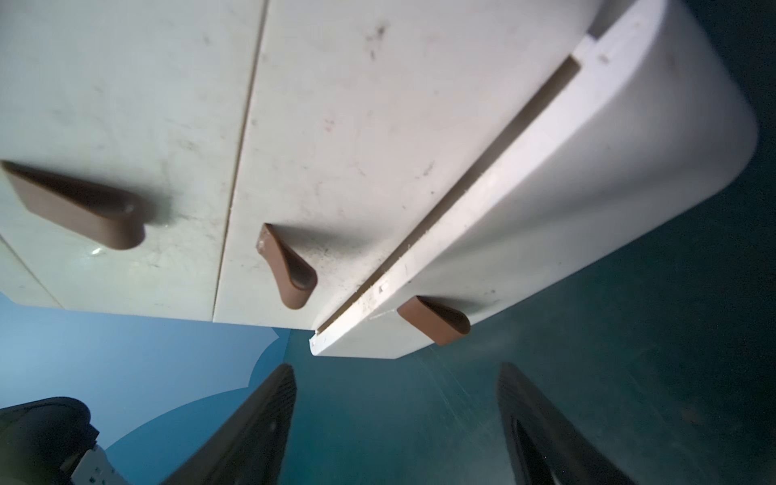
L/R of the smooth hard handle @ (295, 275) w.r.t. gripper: Left
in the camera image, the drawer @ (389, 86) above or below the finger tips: Above
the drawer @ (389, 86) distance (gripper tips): 3.5 in
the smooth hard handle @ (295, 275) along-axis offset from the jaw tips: 1.1 in
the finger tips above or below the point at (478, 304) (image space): Below
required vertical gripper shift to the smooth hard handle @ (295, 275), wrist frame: Up by 1.0 in
